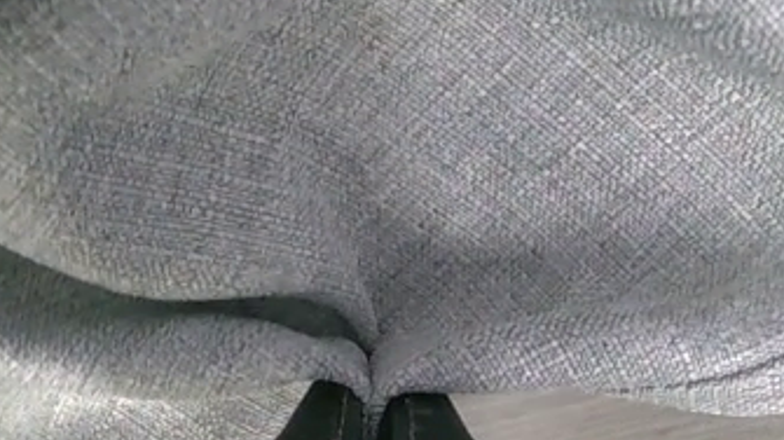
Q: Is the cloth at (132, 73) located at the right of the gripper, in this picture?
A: No
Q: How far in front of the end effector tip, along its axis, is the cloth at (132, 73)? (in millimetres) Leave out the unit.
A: 15
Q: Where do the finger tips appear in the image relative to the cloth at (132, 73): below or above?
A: Below
